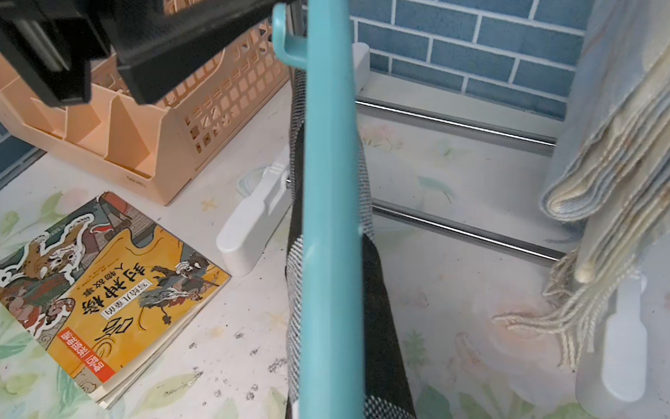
Estimate the camera's range to pixel (419, 347). No need to be exact.
38 cm.
From the camera, how far is pixel (146, 167)? No need to be exact.
52 cm.
Check whether the distance from the camera to pixel (430, 55) exceeds 120 cm.
Nope.
Along the viewing direction, how far away is pixel (527, 56)? No need to be exact.
59 cm.
Pixel (655, 407) — depth? No need to be exact.
34 cm.
Need depth of pixel (57, 292) from the camera. No need to be exact.
40 cm.
need distance pixel (527, 56) to pixel (655, 407)
No need to be exact.
43 cm.
What is the depth value of pixel (473, 270)? No need to be exact.
43 cm.
